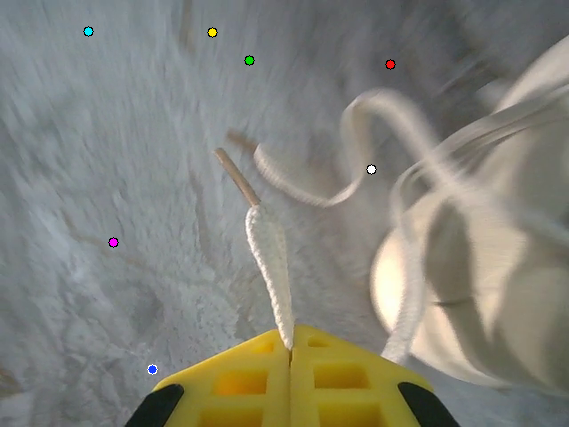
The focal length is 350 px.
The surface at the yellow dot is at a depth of 174 mm.
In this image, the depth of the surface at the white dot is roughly 177 mm.
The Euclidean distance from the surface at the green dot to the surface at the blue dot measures 156 mm.
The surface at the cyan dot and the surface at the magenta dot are 103 mm apart.
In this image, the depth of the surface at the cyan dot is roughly 167 mm.
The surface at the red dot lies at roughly 183 mm from the camera.
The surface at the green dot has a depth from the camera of 175 mm.
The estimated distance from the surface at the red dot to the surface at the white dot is 58 mm.
